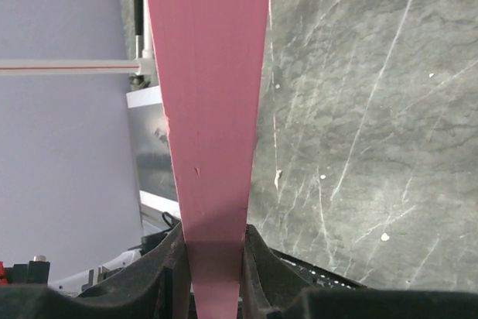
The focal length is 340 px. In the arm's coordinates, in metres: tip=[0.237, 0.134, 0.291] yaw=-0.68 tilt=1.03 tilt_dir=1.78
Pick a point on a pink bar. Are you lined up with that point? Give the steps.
Pink bar: pixel (208, 31)
Spot straight below the gripper: (464, 149)
Offset right in the image ≈ 0.047 m (measured in the arm's xy plane; from this camera angle, the point appears left of the landing spot)
Offset up in the image ≈ 0.072 m
Image right, in the arm's axes = (cos(yaw), sin(yaw)) = (cos(-0.68), sin(-0.68)) = (0.778, -0.629)
Image up, in the arm's axes = (-sin(yaw), cos(yaw)) = (0.629, 0.778)
Move = offset right * image right + offset up * image up = 0.047 * (0.778, -0.629) + 0.072 * (0.629, 0.778) = (0.082, 0.026) m
Target = tip + move = (0.237, 0.134) + (0.082, 0.026) = (0.319, 0.160) m
Distance to move = sqrt(0.082^2 + 0.026^2) = 0.086 m
Lined up (within 0.02 m)? 0.086 >= 0.02, so no
